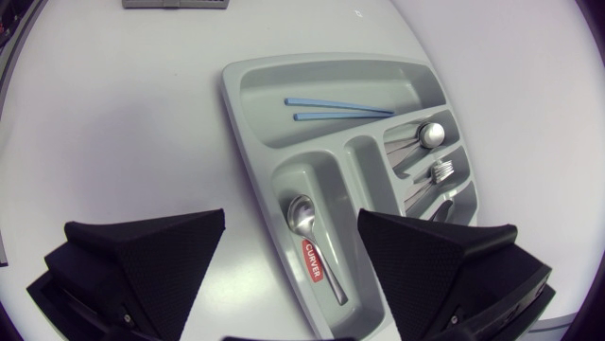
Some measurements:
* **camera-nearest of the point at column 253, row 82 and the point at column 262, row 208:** point at column 262, row 208
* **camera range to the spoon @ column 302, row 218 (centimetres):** 17.7
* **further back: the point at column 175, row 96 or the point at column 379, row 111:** point at column 379, row 111
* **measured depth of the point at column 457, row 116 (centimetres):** 45.8
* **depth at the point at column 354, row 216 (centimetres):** 17.1
